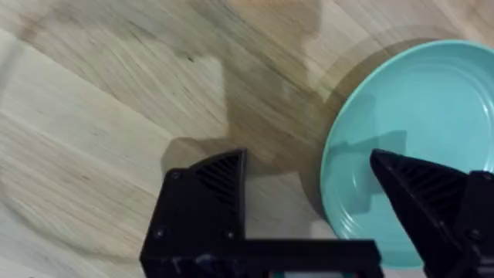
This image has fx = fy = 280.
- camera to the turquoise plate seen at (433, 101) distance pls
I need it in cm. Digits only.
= 21.6
